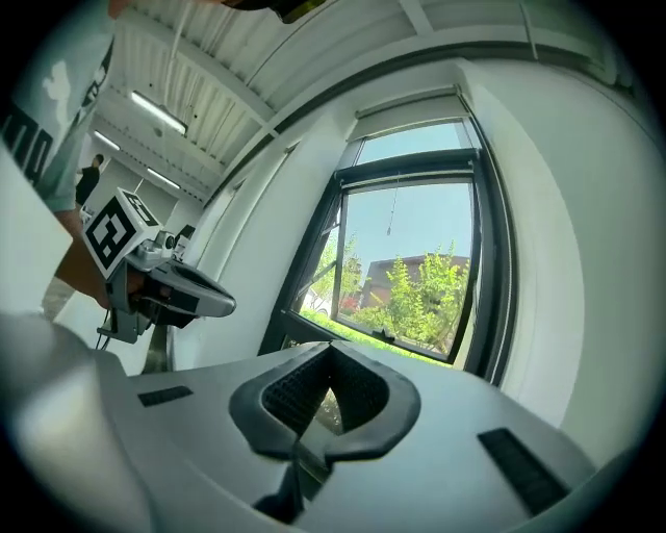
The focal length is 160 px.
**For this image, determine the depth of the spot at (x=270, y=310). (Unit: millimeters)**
660 mm

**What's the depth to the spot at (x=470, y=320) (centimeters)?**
47.9 cm

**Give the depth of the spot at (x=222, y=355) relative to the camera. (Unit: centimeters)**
50.2 cm

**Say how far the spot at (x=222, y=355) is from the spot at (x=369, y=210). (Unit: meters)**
0.977 m

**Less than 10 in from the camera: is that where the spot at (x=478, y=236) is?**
nope

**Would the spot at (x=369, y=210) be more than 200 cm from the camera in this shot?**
nope

